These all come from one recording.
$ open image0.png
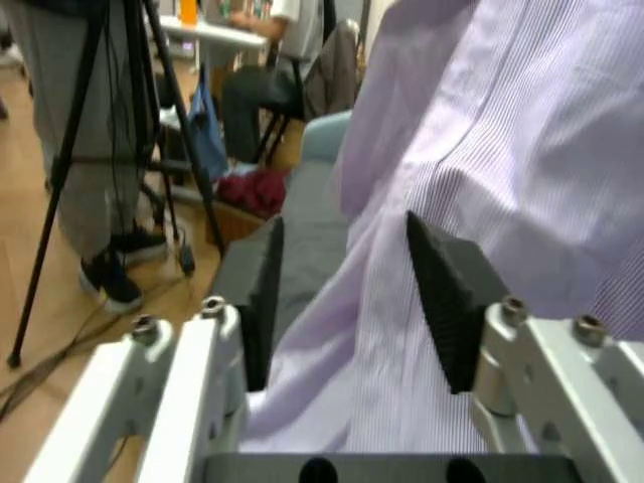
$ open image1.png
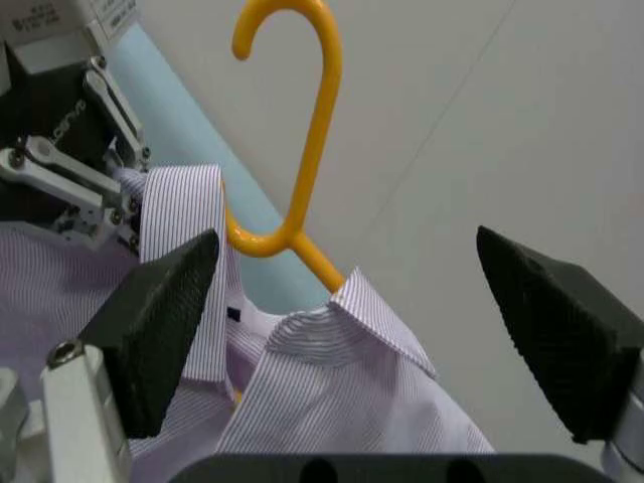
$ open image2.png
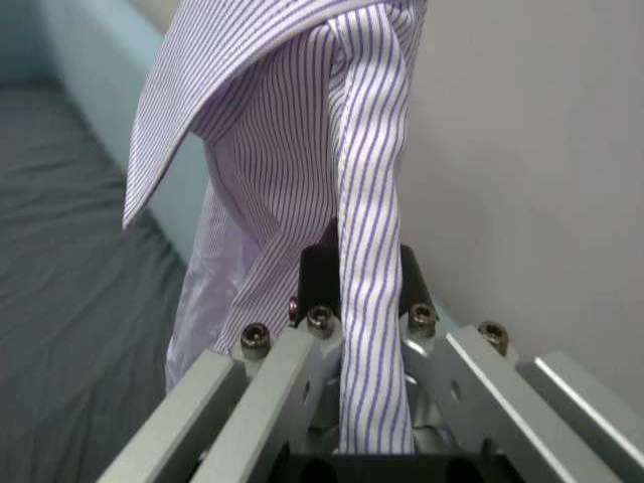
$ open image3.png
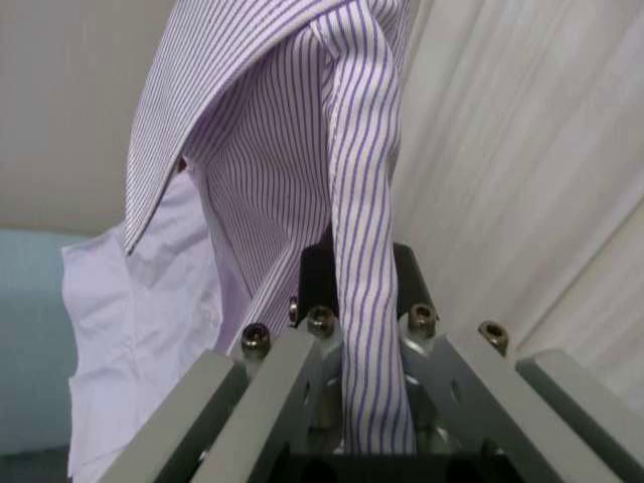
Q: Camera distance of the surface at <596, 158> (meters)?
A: Somewhere near 0.36m.
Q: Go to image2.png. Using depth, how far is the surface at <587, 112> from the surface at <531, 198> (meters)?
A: Just about 0.09m.
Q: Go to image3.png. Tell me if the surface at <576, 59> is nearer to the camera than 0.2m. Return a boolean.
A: false
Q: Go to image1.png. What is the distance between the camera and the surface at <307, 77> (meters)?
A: Maybe 0.63m.
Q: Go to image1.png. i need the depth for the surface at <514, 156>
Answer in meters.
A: It's 0.50m away.
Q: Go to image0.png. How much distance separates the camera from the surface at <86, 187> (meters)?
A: It's roughly 0.99m from the lens.
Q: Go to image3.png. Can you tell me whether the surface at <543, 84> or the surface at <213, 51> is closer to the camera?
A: The surface at <213, 51> is nearer the lens.
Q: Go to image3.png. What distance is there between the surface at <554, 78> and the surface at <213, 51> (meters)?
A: Estimated: 0.41m.
